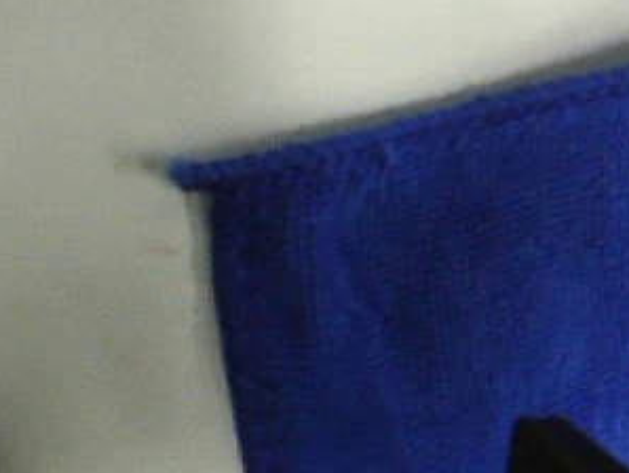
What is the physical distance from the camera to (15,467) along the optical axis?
0.123m

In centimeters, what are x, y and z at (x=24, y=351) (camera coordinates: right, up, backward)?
(-3.4, -1.3, -12.0)

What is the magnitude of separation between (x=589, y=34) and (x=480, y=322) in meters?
0.038

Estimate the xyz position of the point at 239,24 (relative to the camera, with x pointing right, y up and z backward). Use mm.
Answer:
(-8, 24, -117)

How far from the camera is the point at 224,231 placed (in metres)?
0.121

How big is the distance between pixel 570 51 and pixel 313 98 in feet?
0.111

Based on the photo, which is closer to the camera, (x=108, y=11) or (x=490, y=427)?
(x=108, y=11)

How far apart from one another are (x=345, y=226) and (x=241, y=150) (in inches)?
0.60

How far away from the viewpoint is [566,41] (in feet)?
0.431

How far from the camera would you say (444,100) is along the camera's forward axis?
5.05 inches

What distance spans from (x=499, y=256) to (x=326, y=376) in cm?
2.6

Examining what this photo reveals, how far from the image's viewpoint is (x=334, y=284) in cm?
12.6

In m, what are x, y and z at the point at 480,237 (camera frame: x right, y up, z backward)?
(0.020, 0.000, -0.130)

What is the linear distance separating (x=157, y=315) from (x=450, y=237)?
37 mm

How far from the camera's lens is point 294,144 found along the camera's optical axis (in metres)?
0.121

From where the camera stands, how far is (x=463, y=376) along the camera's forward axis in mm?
135

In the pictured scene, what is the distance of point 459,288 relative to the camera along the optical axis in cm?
13.1

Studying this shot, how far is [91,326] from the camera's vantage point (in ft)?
0.398

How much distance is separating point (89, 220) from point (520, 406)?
62 millimetres
